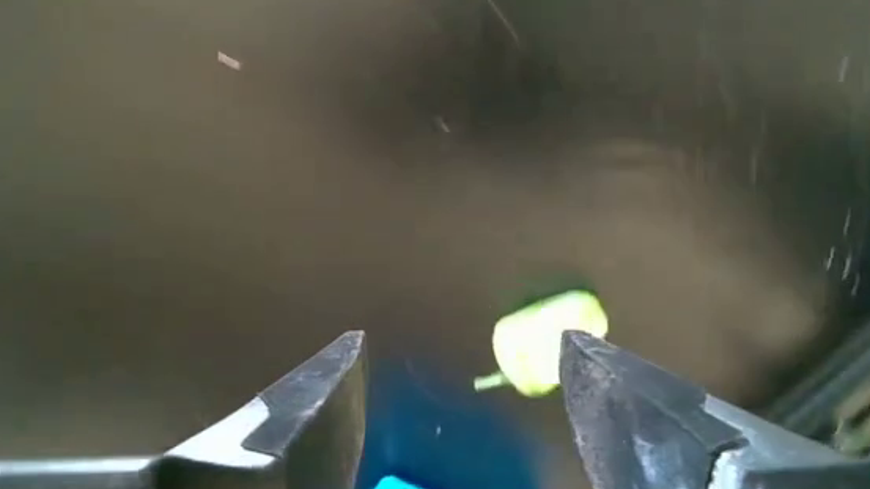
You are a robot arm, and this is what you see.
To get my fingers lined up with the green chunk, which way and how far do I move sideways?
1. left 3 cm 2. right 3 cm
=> 2
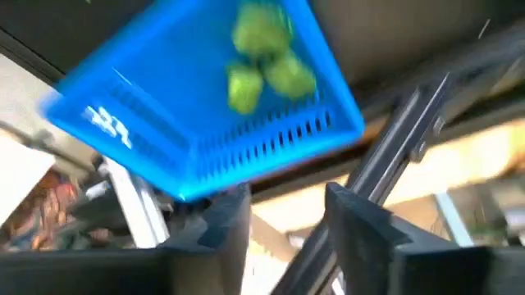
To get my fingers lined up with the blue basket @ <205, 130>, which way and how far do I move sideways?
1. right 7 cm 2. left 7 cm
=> 2
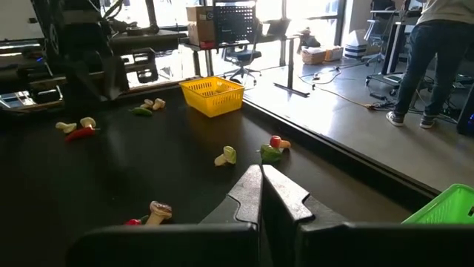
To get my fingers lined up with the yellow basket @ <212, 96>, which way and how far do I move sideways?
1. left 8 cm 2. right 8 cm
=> 1
